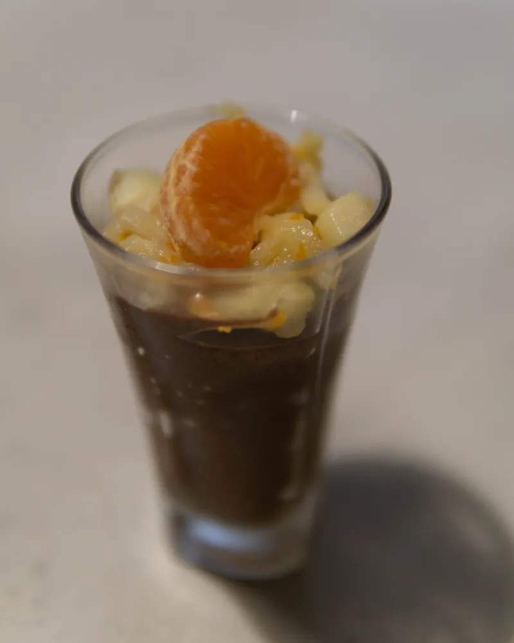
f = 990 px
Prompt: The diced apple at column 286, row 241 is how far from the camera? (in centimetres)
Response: ~20.2 cm

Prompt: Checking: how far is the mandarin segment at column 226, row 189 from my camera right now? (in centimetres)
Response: ~20.2 cm

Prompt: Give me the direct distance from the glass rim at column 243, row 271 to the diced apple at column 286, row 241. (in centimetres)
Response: ~1.7 cm

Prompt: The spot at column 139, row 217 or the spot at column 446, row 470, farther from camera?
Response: The spot at column 446, row 470

